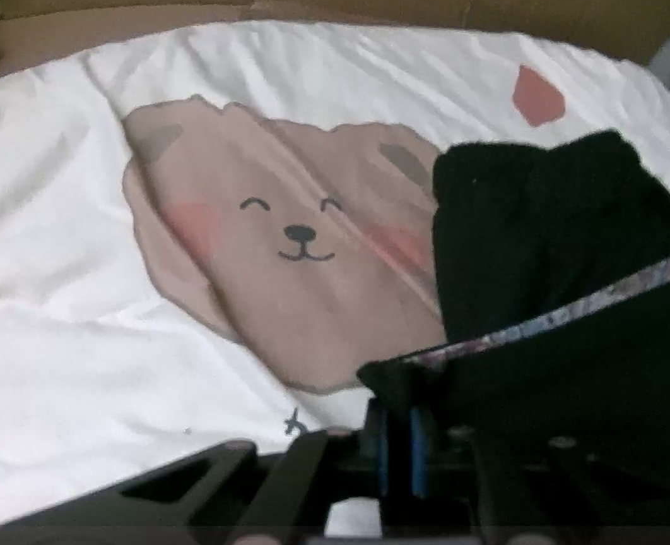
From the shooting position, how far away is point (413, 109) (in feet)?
0.989

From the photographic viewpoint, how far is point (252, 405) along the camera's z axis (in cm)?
18.3

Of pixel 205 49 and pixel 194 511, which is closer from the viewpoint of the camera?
pixel 194 511

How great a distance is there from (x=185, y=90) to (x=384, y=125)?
13.4 centimetres

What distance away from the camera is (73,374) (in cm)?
17.9

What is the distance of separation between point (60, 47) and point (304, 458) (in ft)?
1.531

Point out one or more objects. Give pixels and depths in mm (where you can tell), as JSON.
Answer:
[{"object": "patterned inner band", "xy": [588, 306]}, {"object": "black garment", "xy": [557, 233], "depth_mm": 219}, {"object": "white bear-print quilt", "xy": [52, 233], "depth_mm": 210}]

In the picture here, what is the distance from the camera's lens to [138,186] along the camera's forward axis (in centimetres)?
21.8

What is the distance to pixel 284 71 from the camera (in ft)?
0.995

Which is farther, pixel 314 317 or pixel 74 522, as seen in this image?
pixel 314 317

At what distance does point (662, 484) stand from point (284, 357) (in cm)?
15.8

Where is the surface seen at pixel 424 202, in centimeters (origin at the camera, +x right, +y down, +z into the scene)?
(5.1, -4.1, 25.7)

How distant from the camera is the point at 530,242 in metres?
0.210

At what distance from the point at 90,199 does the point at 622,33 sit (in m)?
0.517

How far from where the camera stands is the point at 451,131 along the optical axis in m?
0.296

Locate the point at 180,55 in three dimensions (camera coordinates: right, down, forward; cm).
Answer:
(-11.5, -15.3, 28.8)

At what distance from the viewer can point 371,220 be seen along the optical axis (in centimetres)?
24.3

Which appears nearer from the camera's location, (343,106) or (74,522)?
(74,522)
